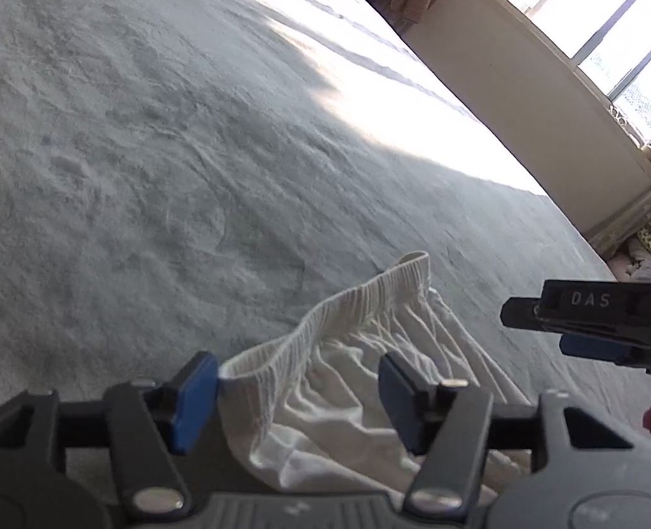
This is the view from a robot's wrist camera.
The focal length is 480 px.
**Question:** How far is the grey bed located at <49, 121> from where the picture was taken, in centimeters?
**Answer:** Around 22.0cm.

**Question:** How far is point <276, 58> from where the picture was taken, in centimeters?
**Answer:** Around 53.5cm.

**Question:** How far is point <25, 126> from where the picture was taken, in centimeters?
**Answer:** Around 20.5cm.

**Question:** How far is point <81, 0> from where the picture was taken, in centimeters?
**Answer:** Around 32.5cm.

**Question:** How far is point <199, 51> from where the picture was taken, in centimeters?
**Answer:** Around 40.4cm.

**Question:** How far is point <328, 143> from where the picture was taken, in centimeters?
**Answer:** Around 45.1cm.

